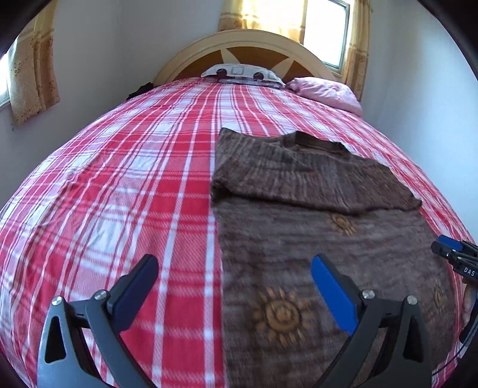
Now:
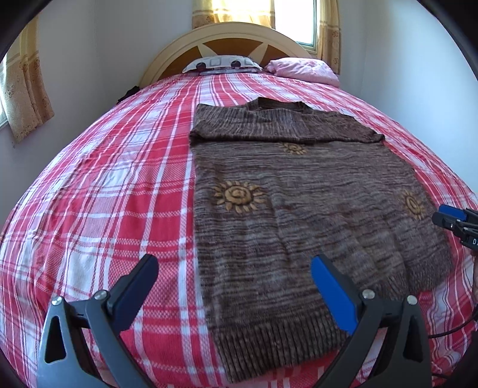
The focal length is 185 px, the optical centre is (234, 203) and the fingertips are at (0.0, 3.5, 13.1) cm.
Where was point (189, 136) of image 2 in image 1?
[211, 185]
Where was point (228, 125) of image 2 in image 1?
[263, 173]
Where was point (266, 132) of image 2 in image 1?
[310, 192]
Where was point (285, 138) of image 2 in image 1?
[334, 207]
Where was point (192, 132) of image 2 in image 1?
[216, 180]
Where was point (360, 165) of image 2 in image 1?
[403, 251]
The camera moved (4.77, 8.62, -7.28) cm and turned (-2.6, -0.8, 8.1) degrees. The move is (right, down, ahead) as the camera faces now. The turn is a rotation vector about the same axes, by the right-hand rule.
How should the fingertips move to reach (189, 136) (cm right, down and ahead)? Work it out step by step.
Match in image 1: (211, 185)
Lens distortion: too large to triangulate
Depth ~ 28.6 cm
Right of the camera ~ -7.4 cm
Down from the camera ~ -11.1 cm
Offset = (right, down, depth) - fingertips = (-7.4, -11.1, 28.6) - (0.0, 3.5, 13.1) = (-7.4, -14.6, 15.5) cm
If I closed now, would that point be between the fingertips? no
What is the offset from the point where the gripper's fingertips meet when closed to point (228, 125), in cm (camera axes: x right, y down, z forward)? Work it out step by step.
Match in image 1: (263, 173)
Lens distortion: too large to triangulate
Depth ~ 32.5 cm
Right of the camera ~ -1.0 cm
Down from the camera ~ -14.5 cm
Offset = (right, down, depth) - fingertips = (-1.0, -14.5, 32.5) - (0.0, 3.5, 13.1) = (-1.0, -18.0, 19.4) cm
If I closed now, would that point be between the fingertips? no
